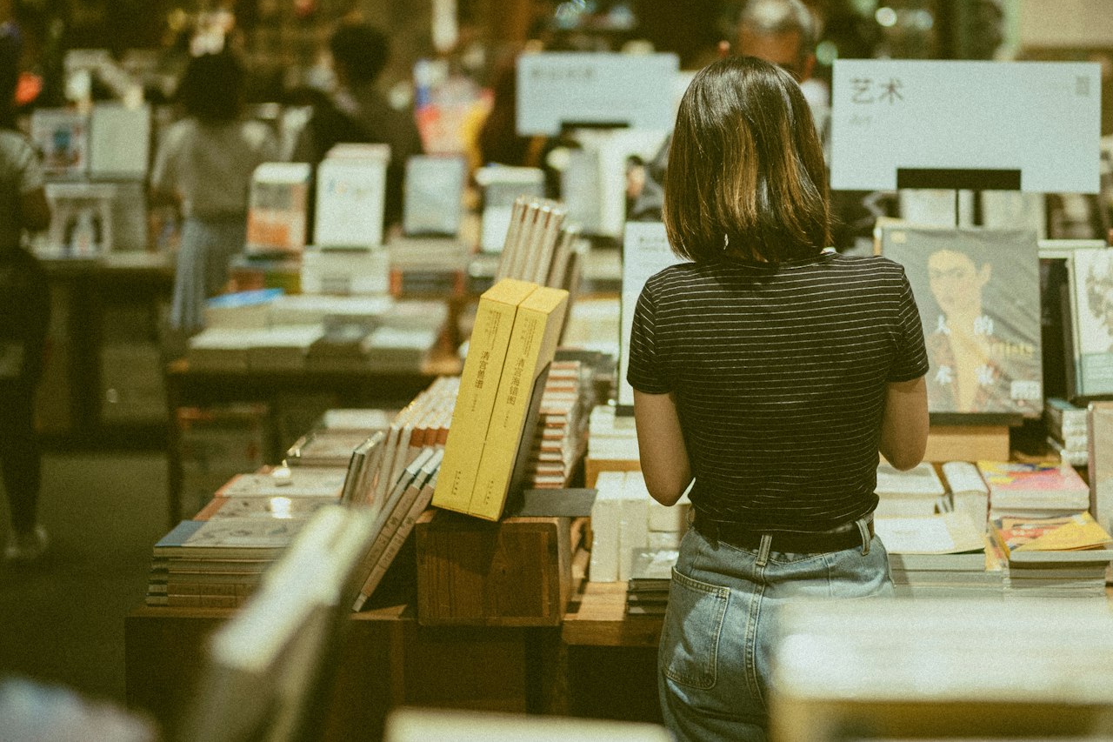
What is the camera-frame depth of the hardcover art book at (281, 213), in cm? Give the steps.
Opposite edges: (280, 161), (274, 253)
Real span across the line of sight ≈ 36.3 cm
Span in pixels = √((280 − 274)² + (253 − 161)²) = 92 px
Focal length ≈ 1160 px
Distance = focal length × real span ÷ span in pixels = 1160 × 36.3 ÷ 92 = 457.7 cm
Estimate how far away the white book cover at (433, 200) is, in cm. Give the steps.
Opposite edges: (433, 155), (433, 235)
Real span across the line of sight ≈ 32.2 cm
Span in pixels = 235 − 155 = 80 px
Distance = focal length × real span ÷ span in pixels = 1160 × 32.2 ÷ 80 = 466.9 cm
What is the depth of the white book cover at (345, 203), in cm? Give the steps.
Opposite edges: (349, 159), (349, 248)
Real span across the line of sight ≈ 35.3 cm
Span in pixels = 248 − 159 = 89 px
Distance = focal length × real span ÷ span in pixels = 1160 × 35.3 ÷ 89 = 460.1 cm
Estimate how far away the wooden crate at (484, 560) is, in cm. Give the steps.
Opposite edges: (417, 567), (571, 567)
Real span across the line of sight ≈ 28.5 cm
Span in pixels = 571 − 417 = 154 px
Distance = focal length × real span ÷ span in pixels = 1160 × 28.5 ÷ 154 = 214.7 cm
